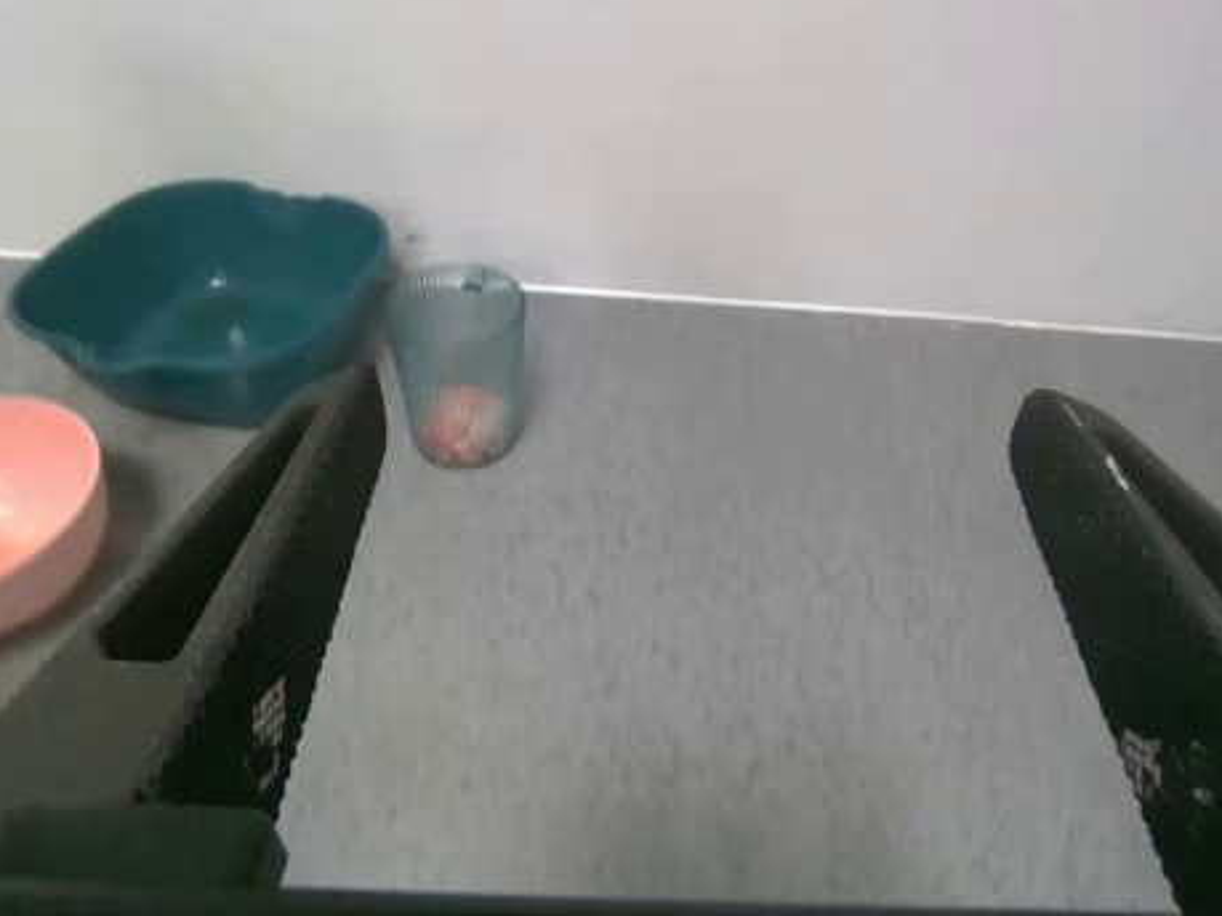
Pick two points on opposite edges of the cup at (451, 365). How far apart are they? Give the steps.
True size ≈ 7.9 cm
Opposite edges: (394, 364), (522, 367)
Apparent size = √((522 − 394)² + (367 − 364)²) = 128 px
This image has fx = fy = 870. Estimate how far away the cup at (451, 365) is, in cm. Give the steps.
Distance from the camera = focal length × true size / apparent size = 870 × 7.9 / 128 = 53.7 cm
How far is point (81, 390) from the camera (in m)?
0.598
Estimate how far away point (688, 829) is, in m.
0.405
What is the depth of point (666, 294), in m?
0.721
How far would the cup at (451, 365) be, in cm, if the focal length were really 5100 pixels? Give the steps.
Distance from the camera = focal length × true size / apparent size = 5100 × 7.9 / 128 = 314.8 cm
